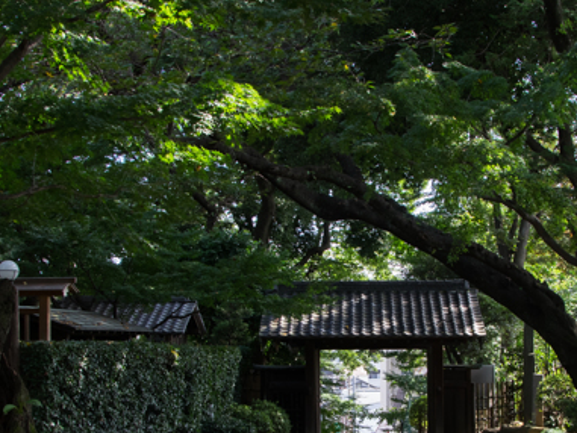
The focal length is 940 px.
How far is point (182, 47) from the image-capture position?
32.1 feet

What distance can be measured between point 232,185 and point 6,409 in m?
11.4

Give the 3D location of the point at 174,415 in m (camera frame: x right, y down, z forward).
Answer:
(-1.75, 3.10, 14.59)

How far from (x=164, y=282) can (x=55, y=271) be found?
2.54 m

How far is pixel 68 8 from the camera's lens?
19.9ft

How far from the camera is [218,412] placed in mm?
17317

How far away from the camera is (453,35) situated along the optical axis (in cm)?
1504

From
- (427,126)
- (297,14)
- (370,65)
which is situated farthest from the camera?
(370,65)

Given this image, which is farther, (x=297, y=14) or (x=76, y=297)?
(x=76, y=297)

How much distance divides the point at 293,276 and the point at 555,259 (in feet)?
44.2

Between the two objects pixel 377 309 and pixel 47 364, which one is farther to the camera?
pixel 377 309

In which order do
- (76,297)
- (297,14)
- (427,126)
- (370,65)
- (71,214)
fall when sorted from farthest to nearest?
1. (76,297)
2. (370,65)
3. (427,126)
4. (297,14)
5. (71,214)

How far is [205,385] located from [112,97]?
10.9 meters

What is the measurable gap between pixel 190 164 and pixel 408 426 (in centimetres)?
2497

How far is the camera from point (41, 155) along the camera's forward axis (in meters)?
6.10

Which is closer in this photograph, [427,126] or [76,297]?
[427,126]

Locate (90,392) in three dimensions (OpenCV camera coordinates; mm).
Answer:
(-2403, 2163, 11574)

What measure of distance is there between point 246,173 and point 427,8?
17.2 feet

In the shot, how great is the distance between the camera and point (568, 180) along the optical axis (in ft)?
59.4

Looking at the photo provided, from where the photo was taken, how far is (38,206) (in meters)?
7.67

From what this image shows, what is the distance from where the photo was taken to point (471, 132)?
42.2ft

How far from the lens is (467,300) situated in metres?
21.6

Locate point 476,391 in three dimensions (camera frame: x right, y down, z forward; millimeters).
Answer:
(4475, 4159, 21868)
